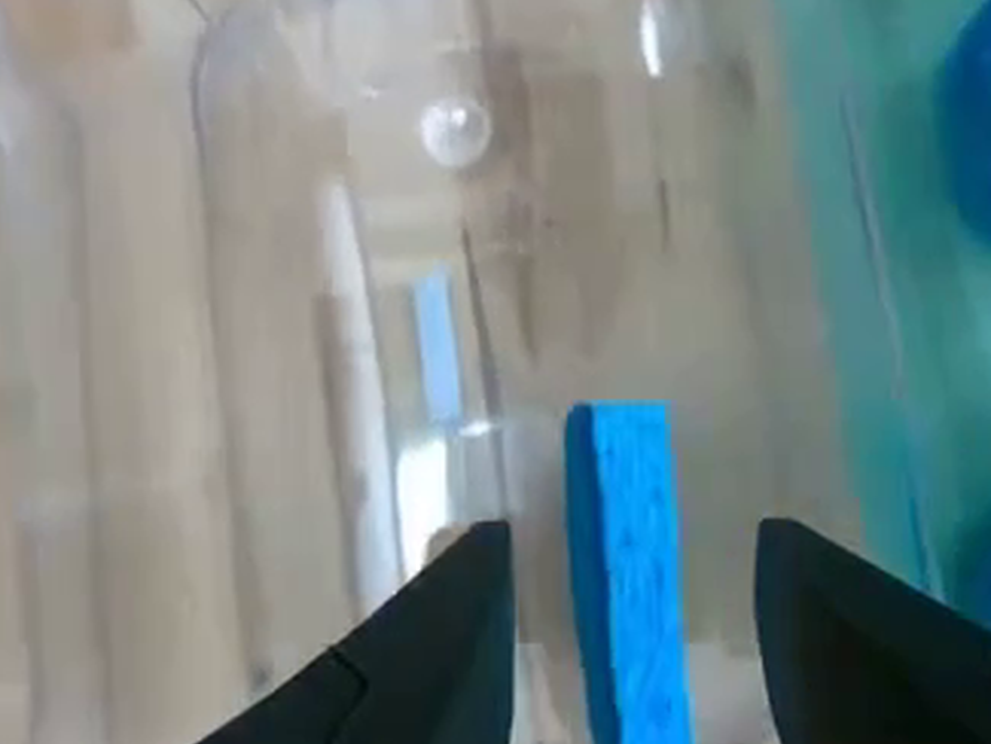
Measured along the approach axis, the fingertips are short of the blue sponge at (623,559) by 2 inches.
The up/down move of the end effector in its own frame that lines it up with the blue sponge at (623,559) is 1 inch down.
